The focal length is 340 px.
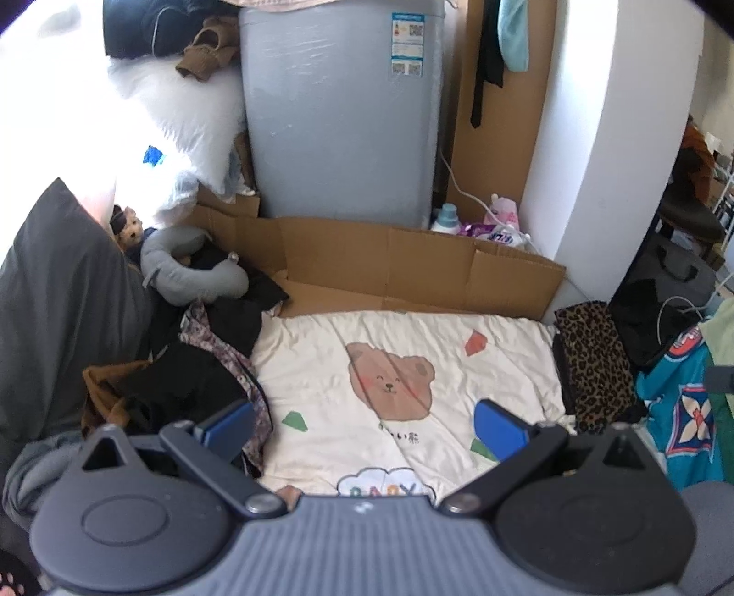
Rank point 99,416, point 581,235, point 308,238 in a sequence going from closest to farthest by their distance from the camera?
point 99,416, point 581,235, point 308,238

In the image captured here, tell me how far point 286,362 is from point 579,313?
2.458ft

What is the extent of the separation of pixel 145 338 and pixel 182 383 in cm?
16.8

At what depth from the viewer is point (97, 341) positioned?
0.553 metres

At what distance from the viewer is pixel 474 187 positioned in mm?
939

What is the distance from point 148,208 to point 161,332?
0.340 m

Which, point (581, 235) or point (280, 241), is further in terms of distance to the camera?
point (280, 241)

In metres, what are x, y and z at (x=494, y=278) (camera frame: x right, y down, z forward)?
(0.322, -0.111, 0.793)

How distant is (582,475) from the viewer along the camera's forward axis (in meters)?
0.061

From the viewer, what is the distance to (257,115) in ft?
2.156

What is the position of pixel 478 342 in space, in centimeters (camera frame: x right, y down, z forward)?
(28.2, 4.6, 81.1)

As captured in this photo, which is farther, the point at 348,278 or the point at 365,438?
the point at 348,278

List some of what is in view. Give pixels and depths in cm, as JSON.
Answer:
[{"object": "bear-print blanket", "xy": [413, 349], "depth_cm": 80.4}]

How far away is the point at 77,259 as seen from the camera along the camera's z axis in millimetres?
495

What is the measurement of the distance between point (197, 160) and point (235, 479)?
0.798 m

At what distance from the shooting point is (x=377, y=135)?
0.665 metres

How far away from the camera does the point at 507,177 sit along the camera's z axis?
891 mm

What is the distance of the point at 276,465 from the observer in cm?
60.9
